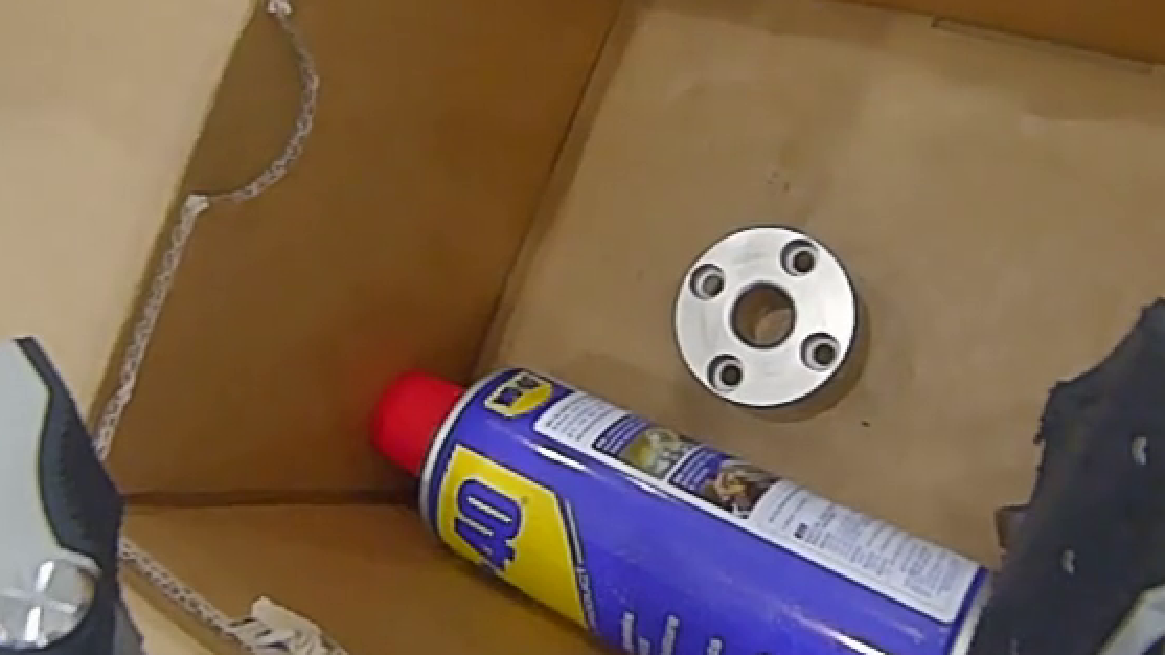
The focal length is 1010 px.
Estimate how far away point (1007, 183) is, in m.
0.304
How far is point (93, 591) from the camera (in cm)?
8.6
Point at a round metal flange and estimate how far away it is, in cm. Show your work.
Position in the image: (768, 323)
Opposite edges: (672, 319), (862, 319)
Size in the image = 862 − 672 = 190 px
Actual size ≈ 6.0 cm
Depth = focal length × actual size ÷ size in the image = 1010 × 6.0 ÷ 190 = 31.9 cm
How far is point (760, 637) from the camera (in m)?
0.254
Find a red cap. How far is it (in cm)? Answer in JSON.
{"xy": [413, 419], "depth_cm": 33.2}
